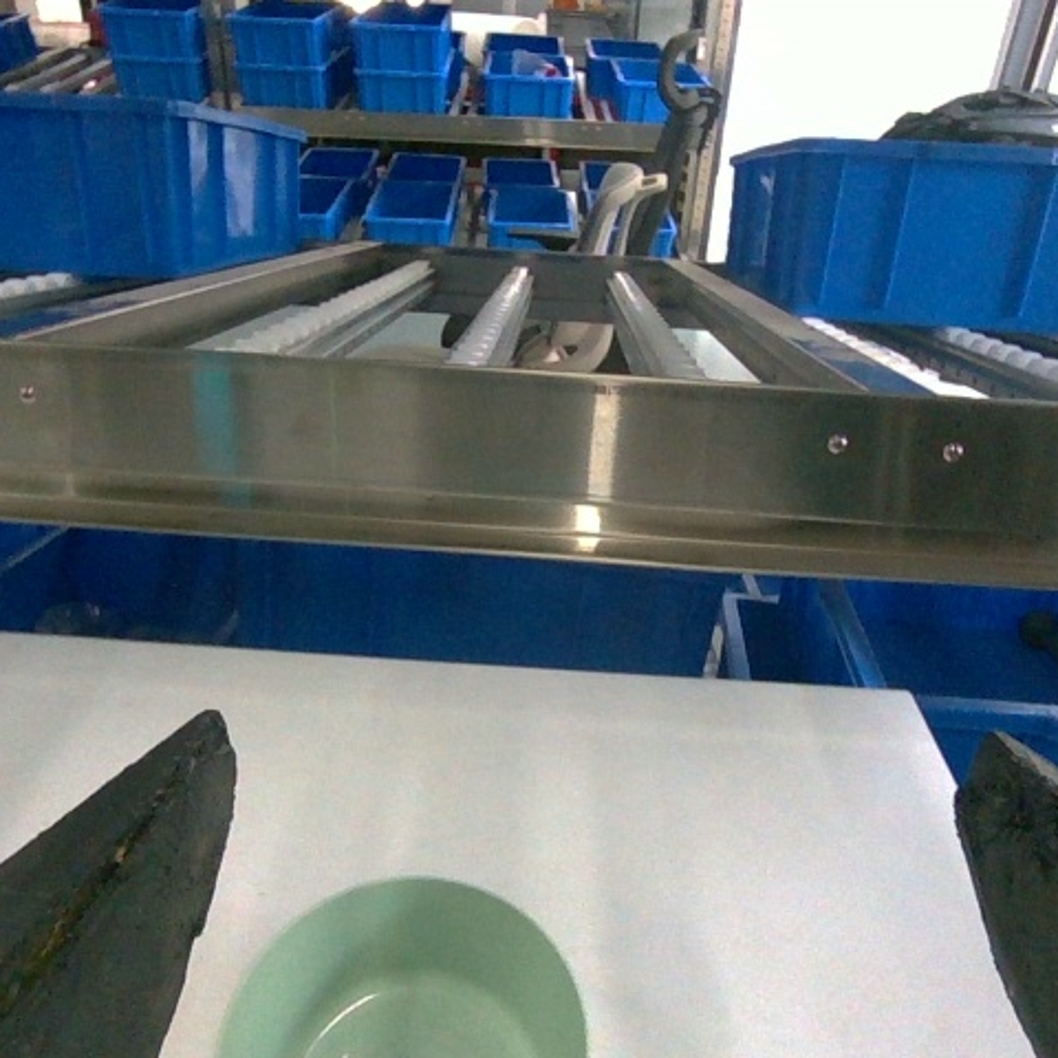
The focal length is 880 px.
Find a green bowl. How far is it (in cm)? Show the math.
Position in the image: (404, 975)
Opposite edges: (254, 967), (567, 967)
Size in pixels = 567 − 254 = 313 px
Real size ≈ 11.3 cm
Depth = focal length × real size / size in pixels = 880 × 11.3 / 313 = 31.8 cm
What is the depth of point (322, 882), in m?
0.39
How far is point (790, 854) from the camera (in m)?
0.42
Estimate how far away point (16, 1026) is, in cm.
6.6
